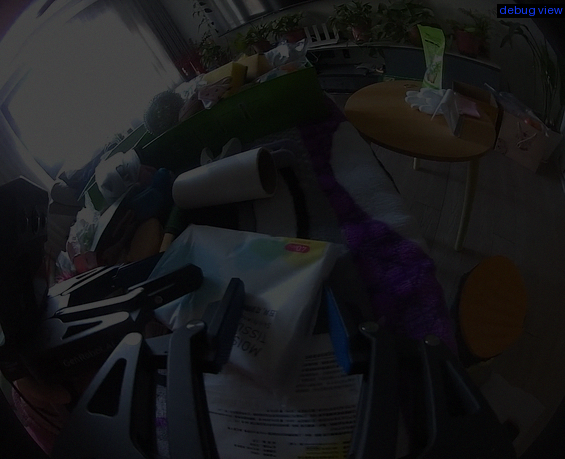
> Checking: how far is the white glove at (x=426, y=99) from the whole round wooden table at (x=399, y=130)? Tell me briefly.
About 0.135 m.
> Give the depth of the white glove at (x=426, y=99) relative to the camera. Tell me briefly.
Looks like 0.337 m.
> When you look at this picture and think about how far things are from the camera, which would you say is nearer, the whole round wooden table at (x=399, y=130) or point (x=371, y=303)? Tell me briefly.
Should be point (x=371, y=303).
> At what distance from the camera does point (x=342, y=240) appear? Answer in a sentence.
It's about 0.138 m away.
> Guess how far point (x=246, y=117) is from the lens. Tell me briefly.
0.228 m or so.
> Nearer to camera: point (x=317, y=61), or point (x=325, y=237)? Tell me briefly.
Looks like point (x=325, y=237).
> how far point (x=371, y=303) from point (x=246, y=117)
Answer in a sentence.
That's roughly 0.230 m.
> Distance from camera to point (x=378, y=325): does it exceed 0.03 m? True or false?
True
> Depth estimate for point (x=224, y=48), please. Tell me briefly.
Estimated at 1.459 m.
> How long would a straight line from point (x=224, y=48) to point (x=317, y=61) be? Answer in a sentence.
That's roughly 0.985 m.
